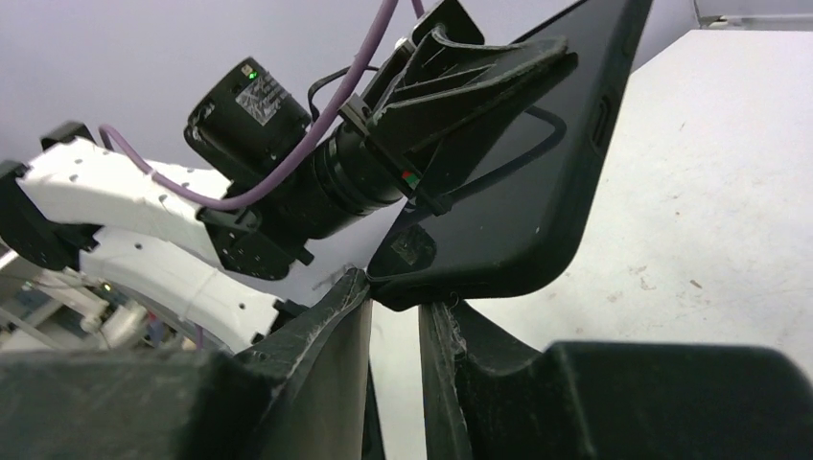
Query: The black phone: left or right of the hand?
(A) right
(B) left
Result: A
